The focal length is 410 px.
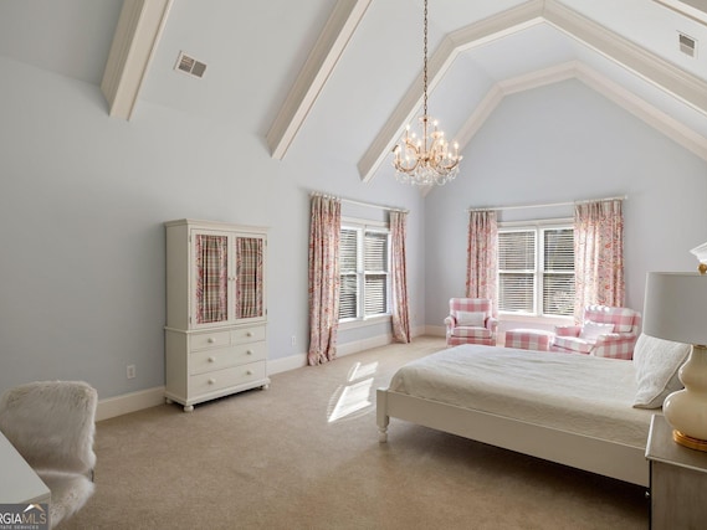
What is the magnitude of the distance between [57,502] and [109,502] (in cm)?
91

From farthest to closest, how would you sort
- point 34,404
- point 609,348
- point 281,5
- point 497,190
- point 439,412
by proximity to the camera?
point 497,190
point 609,348
point 281,5
point 439,412
point 34,404

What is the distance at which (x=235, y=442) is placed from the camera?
323cm

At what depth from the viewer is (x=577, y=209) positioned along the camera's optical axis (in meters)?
5.94

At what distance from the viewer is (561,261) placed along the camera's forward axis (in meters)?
6.27

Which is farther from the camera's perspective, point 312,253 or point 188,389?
point 312,253

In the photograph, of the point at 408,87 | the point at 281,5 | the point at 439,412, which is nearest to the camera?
the point at 439,412

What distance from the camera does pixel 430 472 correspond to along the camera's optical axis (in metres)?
2.73

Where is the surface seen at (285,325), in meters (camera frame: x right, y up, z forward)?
(-0.86, -0.78, 5.30)

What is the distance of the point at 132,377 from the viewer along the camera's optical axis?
395 centimetres

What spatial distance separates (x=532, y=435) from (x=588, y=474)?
57 centimetres

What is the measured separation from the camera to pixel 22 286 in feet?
10.9

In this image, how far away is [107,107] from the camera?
3.78 m

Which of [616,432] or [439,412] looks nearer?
[616,432]

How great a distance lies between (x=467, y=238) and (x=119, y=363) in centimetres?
538

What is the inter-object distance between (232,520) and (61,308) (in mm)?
2407

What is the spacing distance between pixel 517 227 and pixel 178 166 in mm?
5049

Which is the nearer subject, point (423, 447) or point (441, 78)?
point (423, 447)

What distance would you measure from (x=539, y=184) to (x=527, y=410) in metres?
4.74

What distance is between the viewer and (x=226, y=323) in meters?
4.21

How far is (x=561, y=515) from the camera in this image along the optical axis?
2.24 meters

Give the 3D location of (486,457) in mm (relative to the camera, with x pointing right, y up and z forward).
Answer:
(963, -1390, 2953)

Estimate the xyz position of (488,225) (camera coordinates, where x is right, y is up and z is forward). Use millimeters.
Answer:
(2256, 661, 6789)
